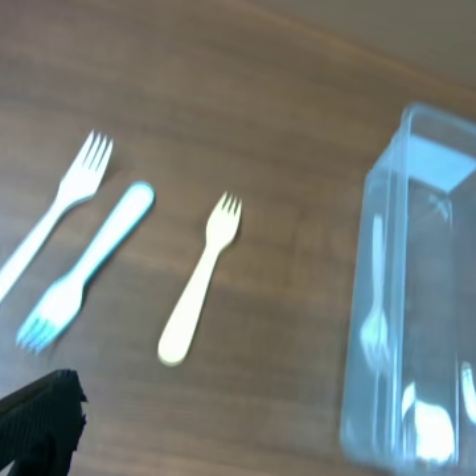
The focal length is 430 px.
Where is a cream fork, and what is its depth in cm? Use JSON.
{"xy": [222, 226], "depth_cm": 39.1}
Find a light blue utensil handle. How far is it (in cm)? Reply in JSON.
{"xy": [131, 209], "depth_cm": 37.1}
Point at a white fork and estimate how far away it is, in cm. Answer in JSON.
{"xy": [81, 180], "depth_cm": 36.9}
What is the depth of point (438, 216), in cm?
48.4
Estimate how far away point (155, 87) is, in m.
0.439
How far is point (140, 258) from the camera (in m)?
0.359
